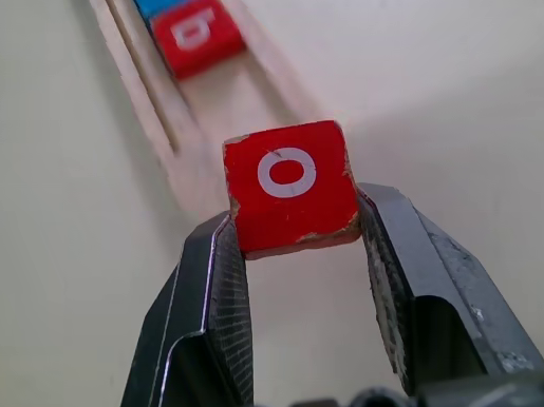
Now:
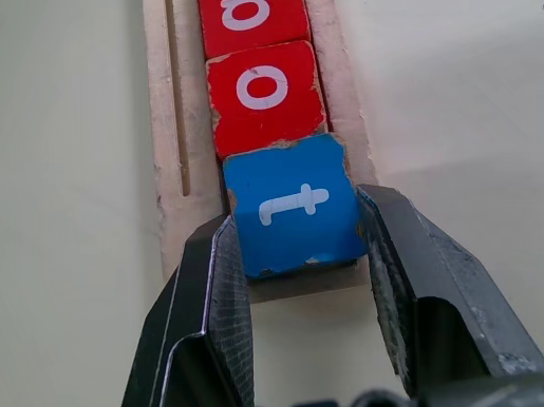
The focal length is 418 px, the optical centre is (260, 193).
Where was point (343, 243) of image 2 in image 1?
moved
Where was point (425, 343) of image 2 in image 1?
on the gripper
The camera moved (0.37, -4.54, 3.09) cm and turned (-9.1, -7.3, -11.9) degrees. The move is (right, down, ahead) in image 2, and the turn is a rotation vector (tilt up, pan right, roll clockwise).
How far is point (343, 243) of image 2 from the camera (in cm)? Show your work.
In image 1: it moved, so can't triangulate
Estimated depth ≈ 9.5 cm
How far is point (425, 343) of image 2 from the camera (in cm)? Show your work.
In image 1: it moves with the camera, so can't triangulate
Estimated depth ≈ 6.3 cm
